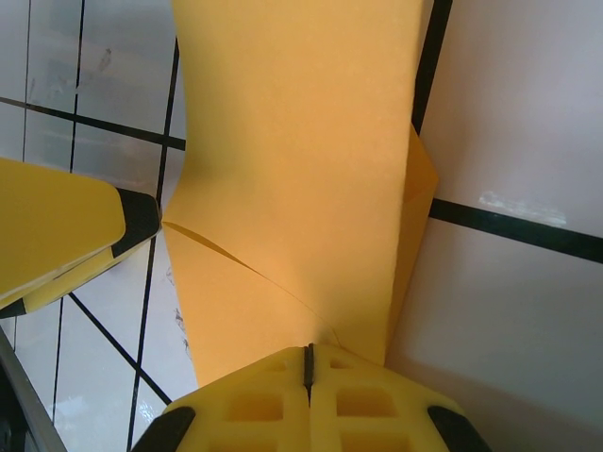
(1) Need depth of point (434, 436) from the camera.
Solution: 5.4 cm from the camera.
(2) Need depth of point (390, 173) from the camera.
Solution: 7.4 cm from the camera.
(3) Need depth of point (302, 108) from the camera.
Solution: 8.6 cm from the camera.
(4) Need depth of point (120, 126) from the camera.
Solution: 17.1 cm from the camera.
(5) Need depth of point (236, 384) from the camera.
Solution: 7.1 cm from the camera.
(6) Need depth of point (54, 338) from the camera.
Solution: 24.2 cm from the camera.
